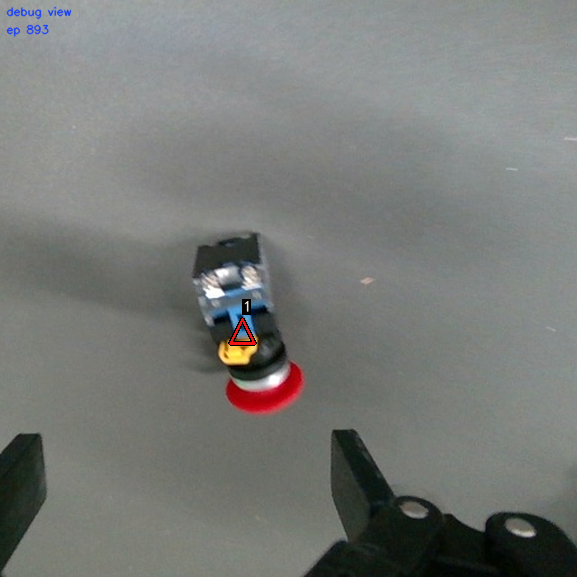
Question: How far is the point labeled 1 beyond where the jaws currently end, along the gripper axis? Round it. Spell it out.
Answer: four centimetres

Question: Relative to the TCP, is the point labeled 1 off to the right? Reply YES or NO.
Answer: YES

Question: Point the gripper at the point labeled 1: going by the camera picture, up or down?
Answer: up

